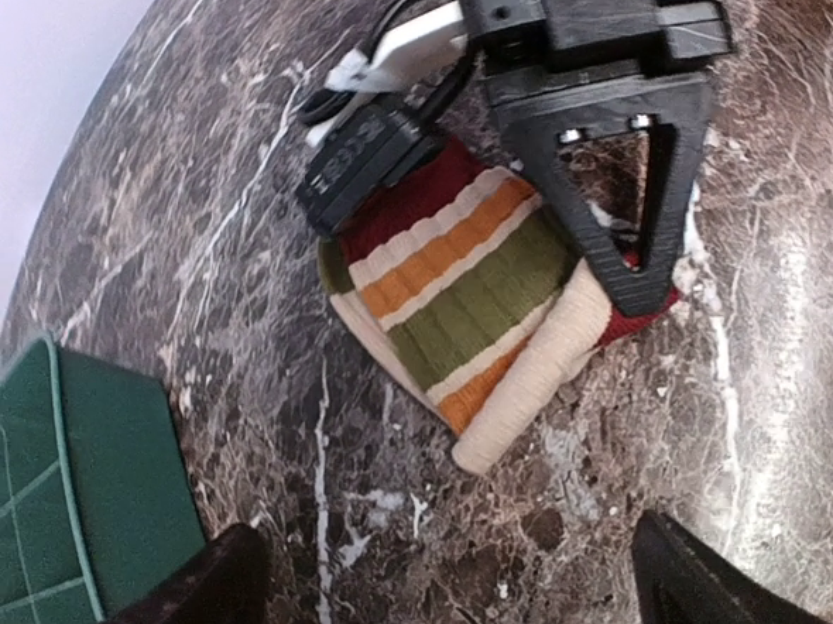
[INFO] sideways offset of the green compartment tray @ <99, 517> from fingertips: left by 15 cm
[INFO] wrist frame vert delta from the tool axis to the green compartment tray @ <99, 517>: down by 6 cm
[INFO] the green compartment tray @ <99, 517> axial distance ahead of gripper: 4 cm
